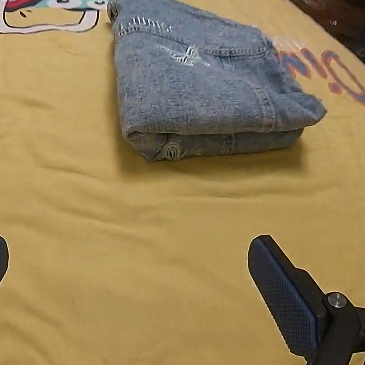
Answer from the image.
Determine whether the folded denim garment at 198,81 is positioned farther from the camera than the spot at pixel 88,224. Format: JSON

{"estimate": true}

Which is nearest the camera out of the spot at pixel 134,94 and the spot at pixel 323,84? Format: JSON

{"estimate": "spot at pixel 134,94"}

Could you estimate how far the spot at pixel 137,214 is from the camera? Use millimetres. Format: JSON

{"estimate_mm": 261}

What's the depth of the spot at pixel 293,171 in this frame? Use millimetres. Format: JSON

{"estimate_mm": 342}

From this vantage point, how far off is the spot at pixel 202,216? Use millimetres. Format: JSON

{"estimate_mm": 275}

